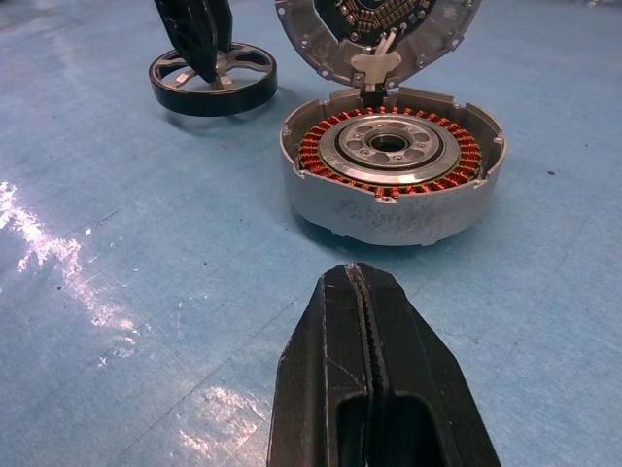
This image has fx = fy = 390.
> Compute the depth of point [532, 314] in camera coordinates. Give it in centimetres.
Looks like 15.1 centimetres.
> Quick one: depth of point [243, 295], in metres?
Maybe 0.166 metres.
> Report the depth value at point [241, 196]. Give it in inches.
It's 8.5 inches away.
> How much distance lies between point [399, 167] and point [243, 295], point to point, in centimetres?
Straight line: 8.8 centimetres.
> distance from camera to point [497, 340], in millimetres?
It's about 145 millimetres away.
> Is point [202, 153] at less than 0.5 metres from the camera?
yes
